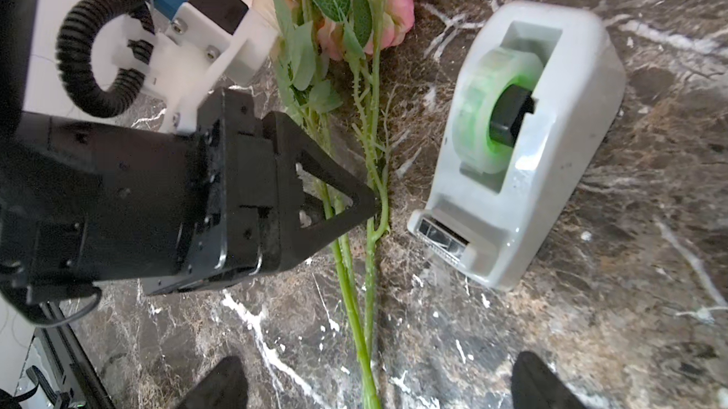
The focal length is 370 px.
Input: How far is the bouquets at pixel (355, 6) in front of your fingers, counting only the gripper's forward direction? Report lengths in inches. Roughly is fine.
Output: Roughly 7 in
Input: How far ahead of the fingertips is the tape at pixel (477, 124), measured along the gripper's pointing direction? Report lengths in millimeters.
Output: Roughly 76 mm
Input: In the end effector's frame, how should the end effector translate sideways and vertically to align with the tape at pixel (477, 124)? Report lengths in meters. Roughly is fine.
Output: 0.04 m right, then 0.04 m up
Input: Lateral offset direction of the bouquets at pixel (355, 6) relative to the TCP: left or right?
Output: Left
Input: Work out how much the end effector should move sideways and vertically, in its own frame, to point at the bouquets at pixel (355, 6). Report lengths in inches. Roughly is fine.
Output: 1 in left, then 3 in up
